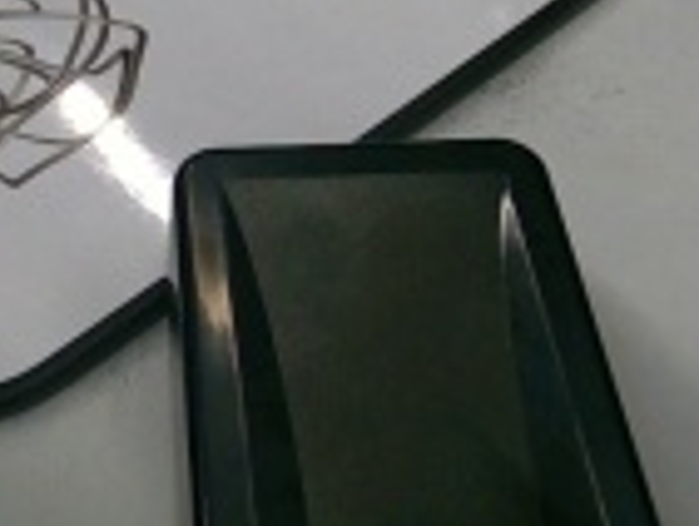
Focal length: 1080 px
The camera sees the black eraser at (423,409) at a depth of 5.0 in.
The actual distance between the black eraser at (423,409) and pixel (641,196) is close to 3.0 in.
Judging by eye, pixel (641,196) is 7.4 in from the camera.
